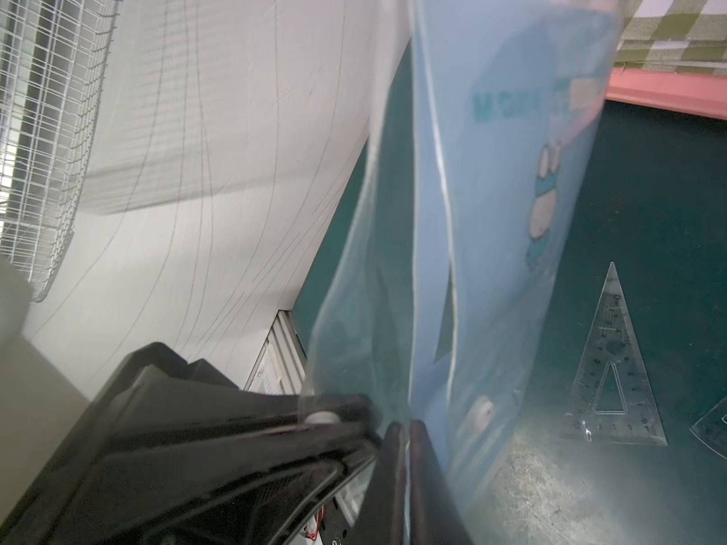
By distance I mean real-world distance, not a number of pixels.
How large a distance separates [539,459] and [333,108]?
0.522 m

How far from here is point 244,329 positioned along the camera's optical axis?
0.675 m

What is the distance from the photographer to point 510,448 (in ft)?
0.867

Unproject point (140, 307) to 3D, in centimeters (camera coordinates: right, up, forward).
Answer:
(-36.6, -5.4, 56.1)

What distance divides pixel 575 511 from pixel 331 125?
0.551 metres

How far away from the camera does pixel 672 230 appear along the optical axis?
0.651 feet

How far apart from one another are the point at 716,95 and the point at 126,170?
24.74 inches

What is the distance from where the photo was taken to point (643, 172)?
218 millimetres

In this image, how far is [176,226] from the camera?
51.5 centimetres

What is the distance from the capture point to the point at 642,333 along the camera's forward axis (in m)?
0.203

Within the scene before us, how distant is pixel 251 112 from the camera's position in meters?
0.474

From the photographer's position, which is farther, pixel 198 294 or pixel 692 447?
pixel 198 294

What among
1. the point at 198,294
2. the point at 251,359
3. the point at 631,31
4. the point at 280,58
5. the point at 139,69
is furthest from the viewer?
the point at 251,359

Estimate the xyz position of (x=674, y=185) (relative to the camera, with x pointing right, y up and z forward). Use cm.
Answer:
(23.4, 6.1, 20.1)

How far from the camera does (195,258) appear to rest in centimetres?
55.3

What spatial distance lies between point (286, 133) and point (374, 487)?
1.708 feet

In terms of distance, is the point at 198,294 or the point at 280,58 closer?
the point at 280,58
